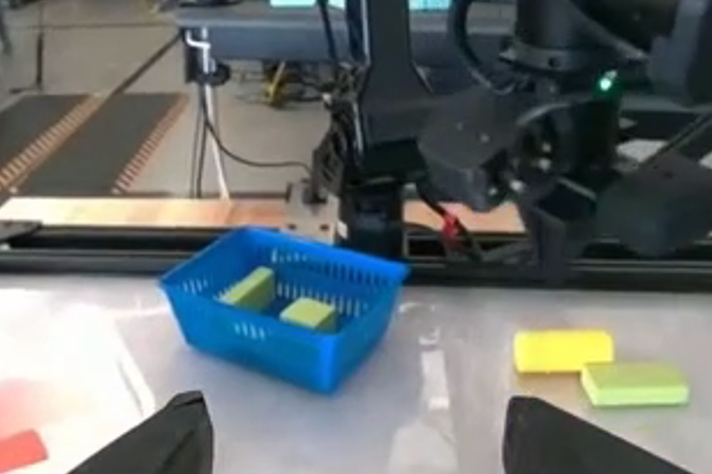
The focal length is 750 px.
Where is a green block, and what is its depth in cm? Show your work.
Pixel: (623, 382)
Endpoints: (583, 384), (687, 384)
Apparent size = 687 - 583 = 104 px
Real size: about 6.6 cm
Distance = focal length * real size / apparent size = 750 * 6.6 / 104 = 47.6 cm
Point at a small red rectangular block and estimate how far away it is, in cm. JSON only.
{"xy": [17, 447], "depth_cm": 42.7}
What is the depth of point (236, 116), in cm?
343.0
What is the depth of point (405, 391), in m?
0.515
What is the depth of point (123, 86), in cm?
398.5
